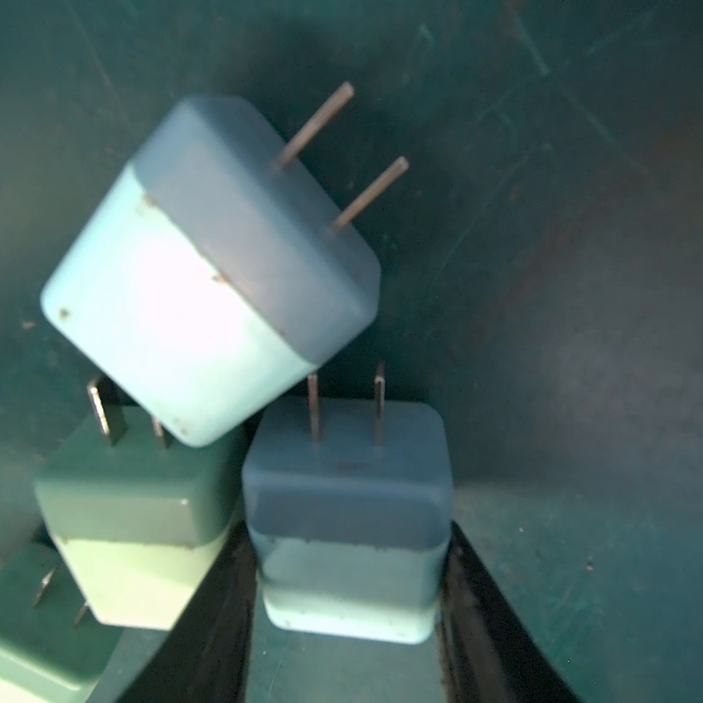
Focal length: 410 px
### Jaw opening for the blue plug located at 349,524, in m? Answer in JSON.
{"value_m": 0.040}

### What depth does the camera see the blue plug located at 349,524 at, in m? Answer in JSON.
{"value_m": 0.078}

